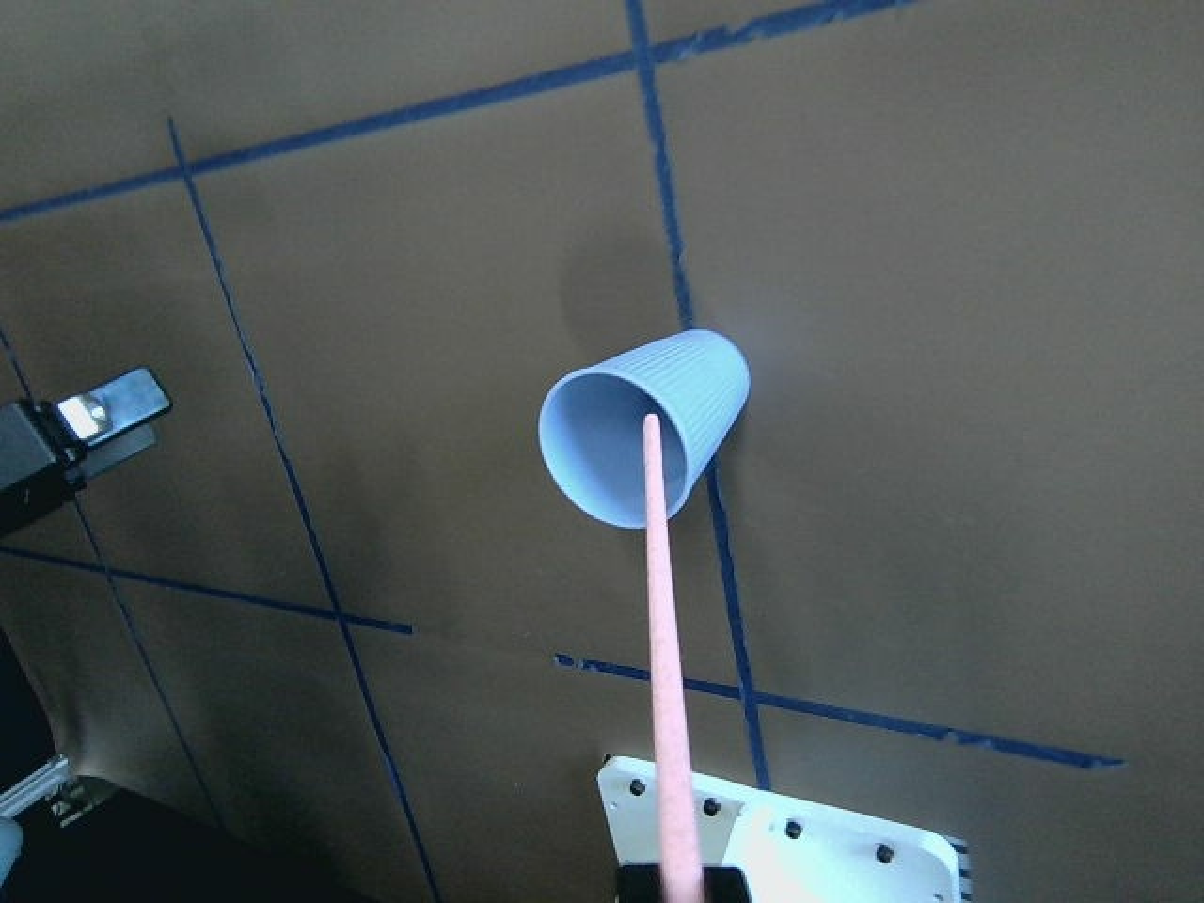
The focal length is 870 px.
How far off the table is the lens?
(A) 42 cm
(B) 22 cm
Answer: (A) 42 cm
